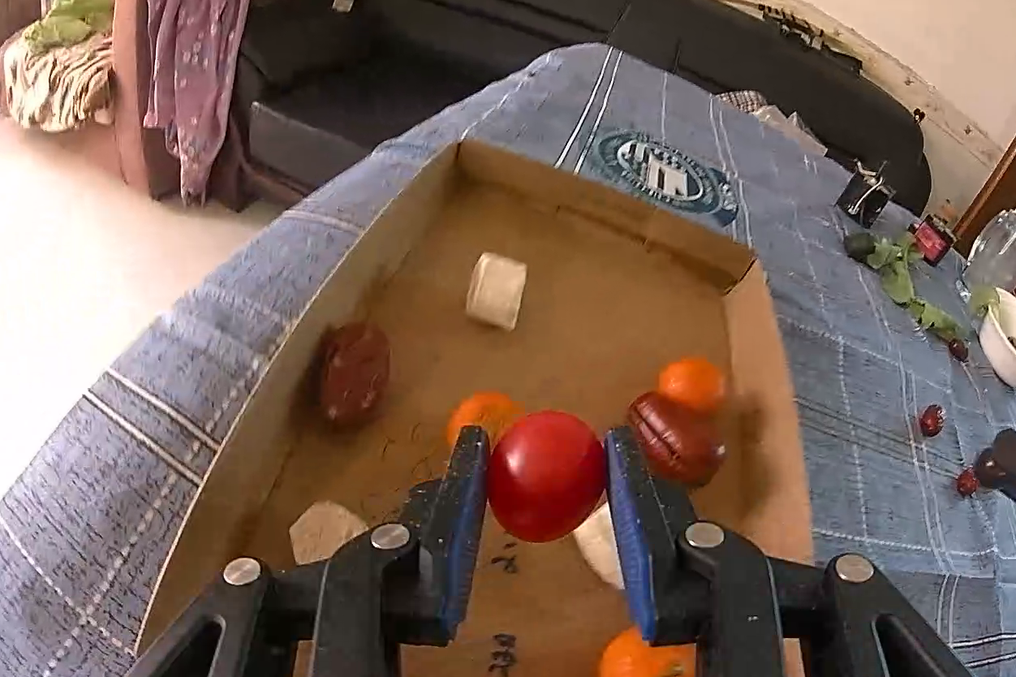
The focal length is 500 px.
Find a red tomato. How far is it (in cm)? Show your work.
Pixel: (548, 462)
Endpoints: (498, 441), (591, 510)
Apparent size = √((591 − 498)² + (510 − 441)²) = 116 px
True size ≈ 2.7 cm
Distance = focal length × true size ÷ apparent size = 500 × 2.7 ÷ 116 = 11.6 cm
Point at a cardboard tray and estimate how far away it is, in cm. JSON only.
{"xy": [630, 290], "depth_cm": 28.9}
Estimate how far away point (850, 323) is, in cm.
35.6
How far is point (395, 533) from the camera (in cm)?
7.5
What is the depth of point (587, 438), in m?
0.116
